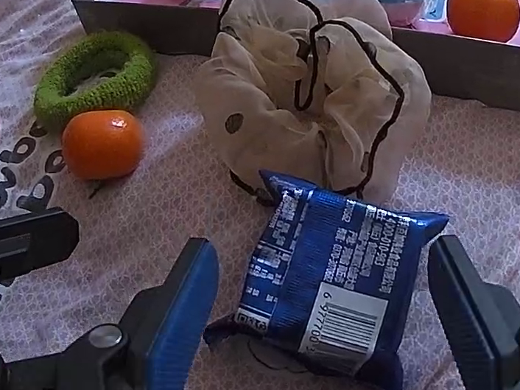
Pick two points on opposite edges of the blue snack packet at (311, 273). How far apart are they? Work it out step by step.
Real size ~ 5.3 cm
Opposite edges: (250, 254), (410, 304)
Apparent size = sqrt((410 - 250)**2 + (304 - 254)**2) = 168 px
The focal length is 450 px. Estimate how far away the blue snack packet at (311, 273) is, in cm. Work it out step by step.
Distance = focal length * real size / apparent size = 450 * 5.3 / 168 = 14.2 cm
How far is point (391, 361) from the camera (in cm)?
12.6
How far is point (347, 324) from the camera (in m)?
0.13
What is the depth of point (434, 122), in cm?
20.1
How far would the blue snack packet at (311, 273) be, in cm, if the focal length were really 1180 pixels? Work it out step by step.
Distance = focal length * real size / apparent size = 1180 * 5.3 / 168 = 37.2 cm
